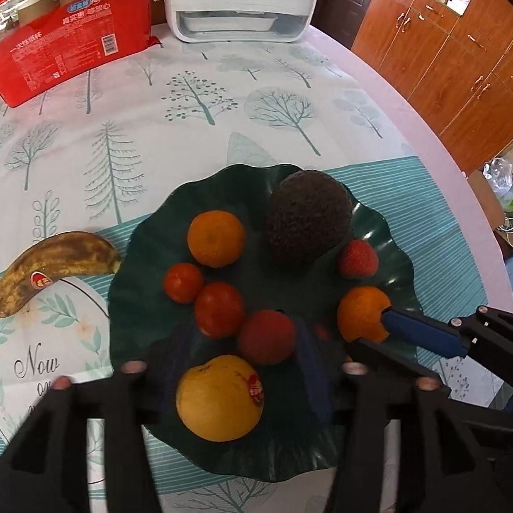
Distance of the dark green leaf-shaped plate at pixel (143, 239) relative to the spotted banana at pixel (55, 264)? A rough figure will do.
Around 7 cm
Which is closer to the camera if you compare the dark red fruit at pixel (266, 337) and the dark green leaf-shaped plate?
The dark red fruit
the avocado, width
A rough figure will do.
Around 6 cm
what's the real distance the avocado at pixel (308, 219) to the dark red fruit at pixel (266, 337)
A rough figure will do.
Around 8 cm
